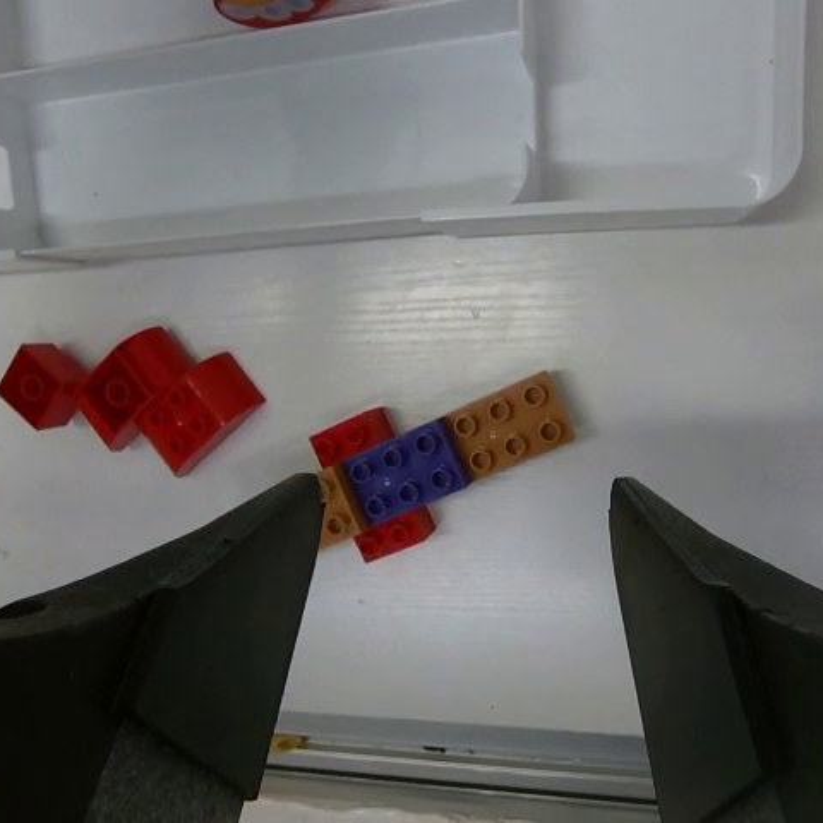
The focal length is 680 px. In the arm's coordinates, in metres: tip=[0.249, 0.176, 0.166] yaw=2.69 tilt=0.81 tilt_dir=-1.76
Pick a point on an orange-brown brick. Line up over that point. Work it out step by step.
Orange-brown brick: at (516, 424)
Where the gripper would land: (561, 423)
Error right in the picture ≈ -0.019 m
Error up in the picture ≈ 0.000 m
Picture right, in the arm's axes = (cos(yaw), sin(yaw)) = (cos(2.69), sin(2.69)) = (-0.900, 0.436)
Picture up, in the arm's axes = (-sin(yaw), cos(yaw)) = (-0.436, -0.900)
Move = error right × picture right + error up × picture up = -0.019 × (-0.900, 0.436) + 0.000 × (-0.436, -0.900) = (0.017, -0.008) m
Target = tip + move = (0.249, 0.176) + (0.017, -0.008) = (0.266, 0.168) m
Length of the move = √(0.017² + (-0.008)²) = 0.019 m
Already lined up (within 0.02 m)? 0.019 < 0.02, so yes
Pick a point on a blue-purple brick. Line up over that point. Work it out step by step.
Blue-purple brick: at (414, 470)
Where the gripper would land: (561, 423)
Error right in the picture ≈ -0.060 m
Error up in the picture ≈ -0.020 m
Picture right, in the arm's axes = (cos(yaw), sin(yaw)) = (cos(2.69), sin(2.69)) = (-0.900, 0.436)
Picture up, in the arm's axes = (-sin(yaw), cos(yaw)) = (-0.436, -0.900)
Move = error right × picture right + error up × picture up = -0.060 × (-0.900, 0.436) + (-0.020) × (-0.436, -0.900) = (0.063, -0.008) m
Target = tip + move = (0.249, 0.176) + (0.063, -0.008) = (0.312, 0.168) m
Length of the move = √(0.063² + (-0.008)²) = 0.064 m
Already lined up (within 0.02 m)? 0.064 ≥ 0.02, so no
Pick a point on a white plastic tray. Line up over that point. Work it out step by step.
White plastic tray: at (451, 115)
Where the gripper would land: (561, 423)
Error right in the picture ≈ -0.050 m
Error up in the picture ≈ 0.130 m
Picture right, in the arm's axes = (cos(yaw), sin(yaw)) = (cos(2.69), sin(2.69)) = (-0.900, 0.436)
Picture up, in the arm's axes = (-sin(yaw), cos(yaw)) = (-0.436, -0.900)
Move = error right × picture right + error up × picture up = -0.050 × (-0.900, 0.436) + 0.130 × (-0.436, -0.900) = (-0.012, -0.139) m
Target = tip + move = (0.249, 0.176) + (-0.012, -0.139) = (0.237, 0.037) m
Length of the move = √((-0.012)² + (-0.139)²) = 0.140 m
Already lined up (within 0.02 m)? 0.140 ≥ 0.02, so no
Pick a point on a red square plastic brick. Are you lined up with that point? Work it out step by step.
Red square plastic brick: at (40, 384)
Where the gripper would land: (561, 423)
Error right in the picture ≈ -0.260 m
Error up in the picture ≈ 0.013 m
Picture right, in the arm's axes = (cos(yaw), sin(yaw)) = (cos(2.69), sin(2.69)) = (-0.900, 0.436)
Picture up, in the arm's axes = (-sin(yaw), cos(yaw)) = (-0.436, -0.900)
Move = error right × picture right + error up × picture up = -0.260 × (-0.900, 0.436) + 0.013 × (-0.436, -0.900) = (0.228, -0.125) m
Target = tip + move = (0.249, 0.176) + (0.228, -0.125) = (0.477, 0.051) m
Length of the move = √(0.228² + (-0.125)²) = 0.260 m
Lined up (within 0.02 m)? 0.260 ≥ 0.02, so no
